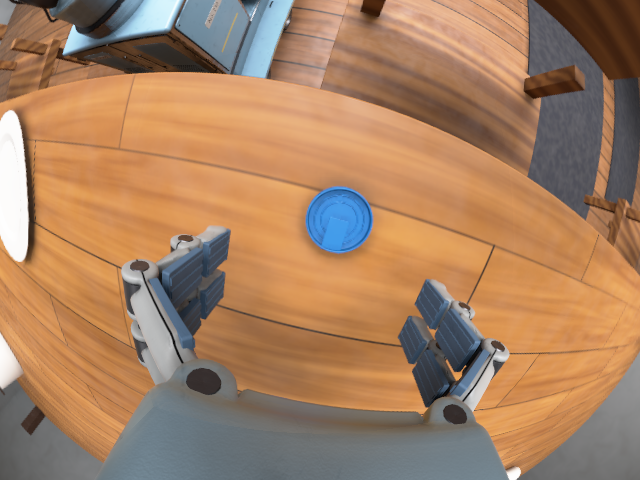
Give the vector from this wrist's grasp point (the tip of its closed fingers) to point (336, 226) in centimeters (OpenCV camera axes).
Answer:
(1.0, -4.0, 2.1)

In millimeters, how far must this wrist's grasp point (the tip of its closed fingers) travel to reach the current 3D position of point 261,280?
68

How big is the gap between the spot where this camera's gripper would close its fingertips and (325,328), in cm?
7.7

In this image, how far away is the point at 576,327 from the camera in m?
0.22

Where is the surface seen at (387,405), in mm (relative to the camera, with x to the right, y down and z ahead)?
(82, 201, 245)

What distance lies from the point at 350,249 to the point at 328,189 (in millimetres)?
44

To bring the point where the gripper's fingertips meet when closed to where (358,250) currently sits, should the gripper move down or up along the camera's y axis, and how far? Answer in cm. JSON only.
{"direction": "up", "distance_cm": 2.2}

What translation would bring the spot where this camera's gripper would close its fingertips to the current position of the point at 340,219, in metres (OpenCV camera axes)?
(0.013, -0.044, 0.020)

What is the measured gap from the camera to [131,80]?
13.9 centimetres

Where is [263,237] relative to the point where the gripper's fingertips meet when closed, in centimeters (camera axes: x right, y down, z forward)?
(-4.4, -3.2, 3.6)

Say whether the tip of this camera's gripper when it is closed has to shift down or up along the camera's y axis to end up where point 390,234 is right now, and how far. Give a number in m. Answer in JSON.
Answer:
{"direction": "up", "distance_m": 0.035}

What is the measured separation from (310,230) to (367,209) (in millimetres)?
42

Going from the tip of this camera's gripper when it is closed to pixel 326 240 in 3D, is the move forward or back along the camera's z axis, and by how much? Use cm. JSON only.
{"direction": "forward", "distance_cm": 2.4}

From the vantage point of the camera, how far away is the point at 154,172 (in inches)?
6.54

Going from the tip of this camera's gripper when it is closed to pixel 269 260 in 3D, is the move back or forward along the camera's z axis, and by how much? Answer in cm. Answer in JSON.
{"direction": "forward", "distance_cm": 4.2}

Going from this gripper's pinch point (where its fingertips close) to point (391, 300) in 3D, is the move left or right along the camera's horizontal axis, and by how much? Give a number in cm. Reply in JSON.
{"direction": "right", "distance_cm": 5.9}

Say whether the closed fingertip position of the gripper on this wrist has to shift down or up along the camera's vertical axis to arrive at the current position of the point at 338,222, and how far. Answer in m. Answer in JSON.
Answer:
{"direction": "up", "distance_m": 0.042}

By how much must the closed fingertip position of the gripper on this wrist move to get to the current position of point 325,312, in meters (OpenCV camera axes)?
(0.003, 0.031, 0.055)

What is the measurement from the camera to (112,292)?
20.5 centimetres

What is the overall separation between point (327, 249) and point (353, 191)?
4.4 cm
